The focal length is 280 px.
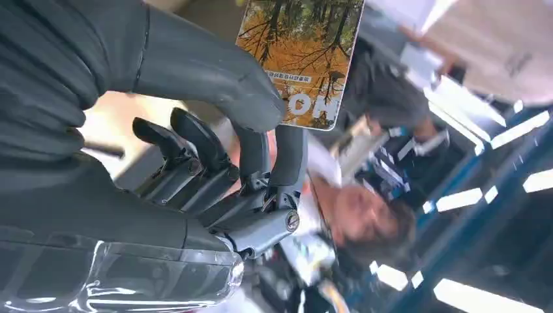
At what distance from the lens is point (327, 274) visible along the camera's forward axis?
196.2 cm

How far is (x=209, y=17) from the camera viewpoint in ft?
1.390

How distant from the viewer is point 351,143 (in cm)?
283.7
